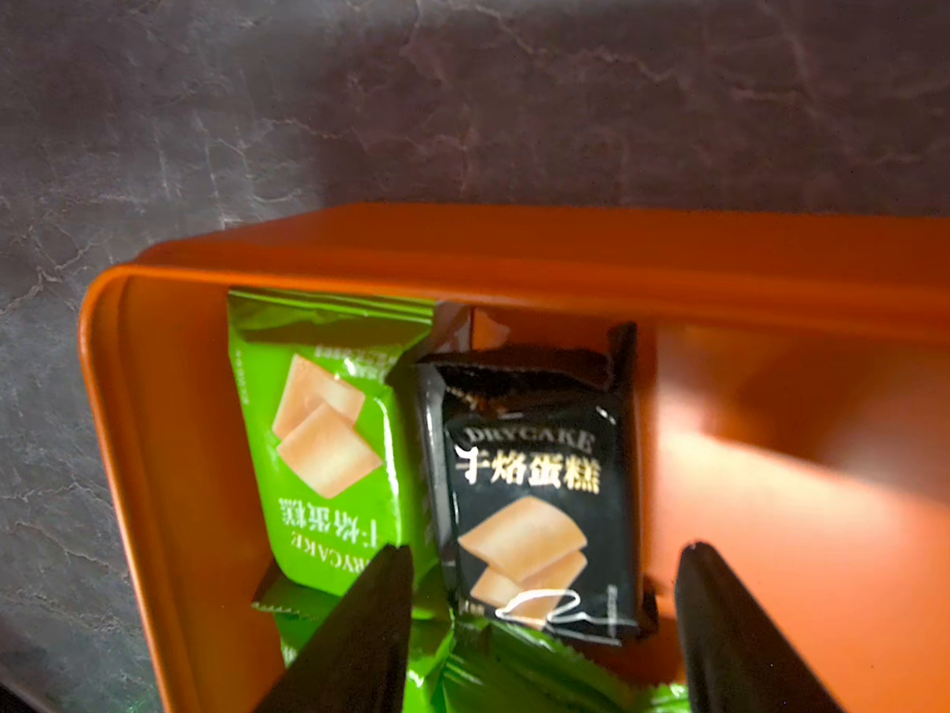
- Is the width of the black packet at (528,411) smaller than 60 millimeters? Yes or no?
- Yes.
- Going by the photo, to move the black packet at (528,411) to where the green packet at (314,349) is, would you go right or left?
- Left.
